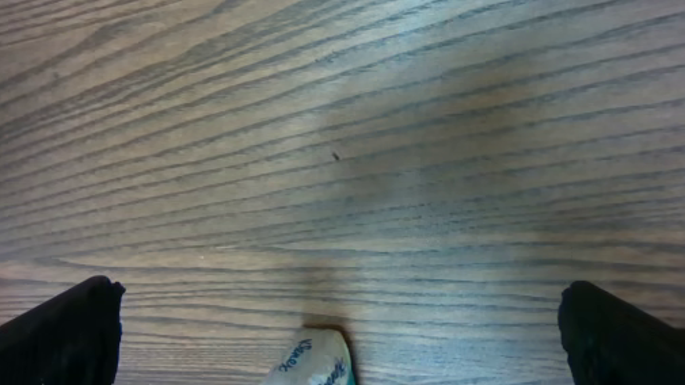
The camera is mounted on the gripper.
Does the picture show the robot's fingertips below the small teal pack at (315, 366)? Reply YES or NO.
NO
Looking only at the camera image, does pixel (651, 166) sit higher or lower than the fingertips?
higher
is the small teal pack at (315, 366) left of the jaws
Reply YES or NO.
YES
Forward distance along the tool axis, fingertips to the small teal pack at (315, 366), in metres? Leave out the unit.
0.062
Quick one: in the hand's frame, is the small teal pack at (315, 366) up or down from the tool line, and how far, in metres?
down: 0.098
